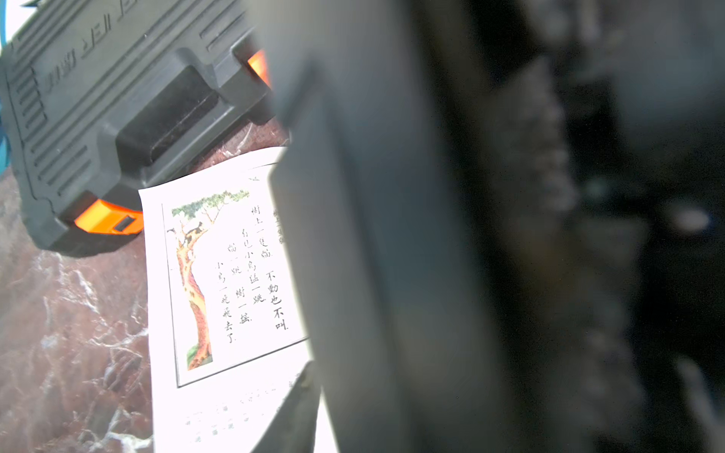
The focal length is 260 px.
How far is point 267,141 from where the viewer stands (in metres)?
0.29

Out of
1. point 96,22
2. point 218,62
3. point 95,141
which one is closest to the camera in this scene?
point 218,62

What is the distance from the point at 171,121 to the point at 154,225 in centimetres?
10.5

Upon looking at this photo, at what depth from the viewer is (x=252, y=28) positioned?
21.1cm

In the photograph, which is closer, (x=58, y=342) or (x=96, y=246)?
(x=96, y=246)

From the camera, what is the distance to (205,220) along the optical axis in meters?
0.27

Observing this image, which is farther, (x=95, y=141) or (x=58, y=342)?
(x=58, y=342)

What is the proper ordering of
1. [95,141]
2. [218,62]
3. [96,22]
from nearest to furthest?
[218,62] → [95,141] → [96,22]

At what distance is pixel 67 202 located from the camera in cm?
24.0

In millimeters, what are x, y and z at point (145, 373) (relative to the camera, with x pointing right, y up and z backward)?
(-244, -155, -286)

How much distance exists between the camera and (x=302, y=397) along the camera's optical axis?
0.253ft

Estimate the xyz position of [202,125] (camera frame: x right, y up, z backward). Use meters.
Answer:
(-0.155, 0.092, -0.247)

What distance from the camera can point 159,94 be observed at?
0.24 m

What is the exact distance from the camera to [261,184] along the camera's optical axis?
0.26 m

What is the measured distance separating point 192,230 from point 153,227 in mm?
48

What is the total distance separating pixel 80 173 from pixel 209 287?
0.511 ft

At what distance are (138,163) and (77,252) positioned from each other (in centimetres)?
11.6

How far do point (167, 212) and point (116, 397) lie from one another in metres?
0.21

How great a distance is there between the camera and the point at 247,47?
21.7 cm

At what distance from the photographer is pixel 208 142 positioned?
25.6 cm

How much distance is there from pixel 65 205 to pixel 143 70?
0.14 meters

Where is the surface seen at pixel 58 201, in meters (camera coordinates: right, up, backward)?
(-0.291, 0.022, -0.242)
